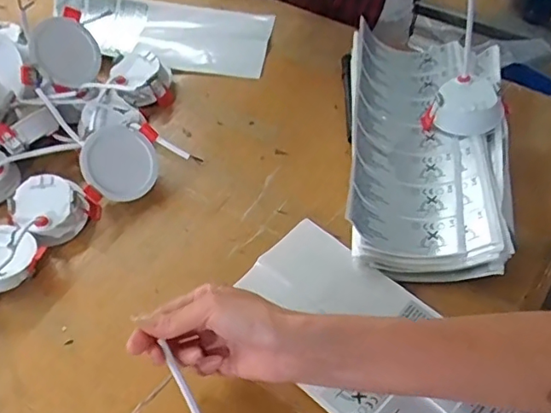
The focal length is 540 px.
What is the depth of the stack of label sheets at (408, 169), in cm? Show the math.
Opposite edges: (434, 44), (433, 282)
True size ≈ 24.5 cm
Apparent size = √((434 − 433)² + (282 − 44)²) = 238 px
Depth = focal length × true size ÷ apparent size = 540 × 24.5 ÷ 238 = 55.6 cm
